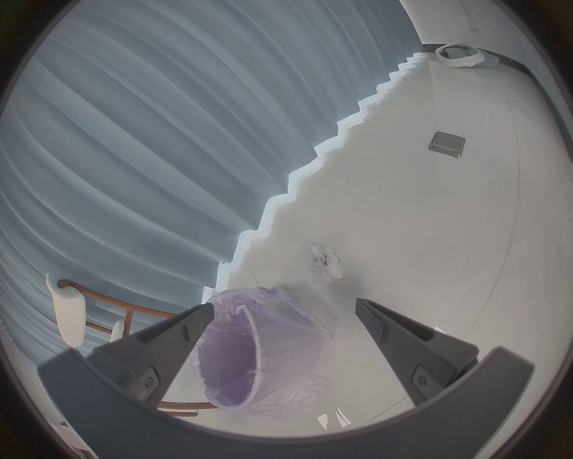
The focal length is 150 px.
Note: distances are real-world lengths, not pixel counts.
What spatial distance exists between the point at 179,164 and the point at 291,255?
0.504m

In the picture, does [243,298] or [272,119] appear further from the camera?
[272,119]

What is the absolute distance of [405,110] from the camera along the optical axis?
0.487 meters

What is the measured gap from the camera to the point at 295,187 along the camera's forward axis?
700mm

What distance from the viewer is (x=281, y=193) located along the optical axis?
0.712m

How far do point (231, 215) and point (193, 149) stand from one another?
0.302 meters

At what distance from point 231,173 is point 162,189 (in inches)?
11.26

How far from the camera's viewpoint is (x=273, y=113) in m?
0.496

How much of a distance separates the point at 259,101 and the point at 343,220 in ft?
1.696

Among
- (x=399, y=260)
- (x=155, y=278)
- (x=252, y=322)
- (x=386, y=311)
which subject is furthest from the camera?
(x=155, y=278)

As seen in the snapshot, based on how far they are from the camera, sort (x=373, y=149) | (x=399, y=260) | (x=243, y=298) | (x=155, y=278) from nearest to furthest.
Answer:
(x=243, y=298) < (x=399, y=260) < (x=373, y=149) < (x=155, y=278)

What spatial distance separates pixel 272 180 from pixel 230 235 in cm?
32.7

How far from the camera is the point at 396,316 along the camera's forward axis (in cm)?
6.0

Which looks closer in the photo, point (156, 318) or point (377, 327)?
point (377, 327)

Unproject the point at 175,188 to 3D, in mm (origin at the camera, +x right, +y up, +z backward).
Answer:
(-430, 160, -511)

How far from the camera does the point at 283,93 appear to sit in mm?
471

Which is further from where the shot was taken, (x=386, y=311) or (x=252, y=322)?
(x=252, y=322)

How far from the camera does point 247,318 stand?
21.9 cm

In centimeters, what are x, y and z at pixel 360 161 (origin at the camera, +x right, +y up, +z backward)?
(28.5, 26.4, -53.0)

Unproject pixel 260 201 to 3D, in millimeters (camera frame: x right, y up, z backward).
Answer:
(-123, 135, -716)

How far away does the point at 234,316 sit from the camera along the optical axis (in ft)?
0.873

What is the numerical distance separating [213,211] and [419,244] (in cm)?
71.3

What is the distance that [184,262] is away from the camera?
62.3 centimetres
